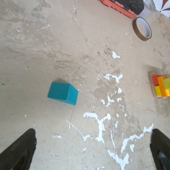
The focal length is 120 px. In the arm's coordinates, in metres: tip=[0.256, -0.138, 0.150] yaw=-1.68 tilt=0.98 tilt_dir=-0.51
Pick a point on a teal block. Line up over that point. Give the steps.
Teal block: at (63, 93)
Where the gripper would land: (51, 130)
Gap right in the image ~ 0.007 m
Gap up in the image ~ 0.057 m
Image right, in the arm's axes = (cos(yaw), sin(yaw)) = (cos(-1.68), sin(-1.68)) = (-0.109, -0.994)
Image up, in the arm's axes = (-sin(yaw), cos(yaw)) = (0.994, -0.109)
Move = gap right * image right + gap up * image up = 0.007 * (-0.109, -0.994) + 0.057 * (0.994, -0.109) = (0.056, -0.013) m
New position = tip + move = (0.256, -0.138) + (0.056, -0.013) = (0.312, -0.151) m
Distance to move = sqrt(0.056**2 + (-0.013)**2) = 0.057 m
Lined up before moving (within 0.02 m)? 0.057 >= 0.02, so no
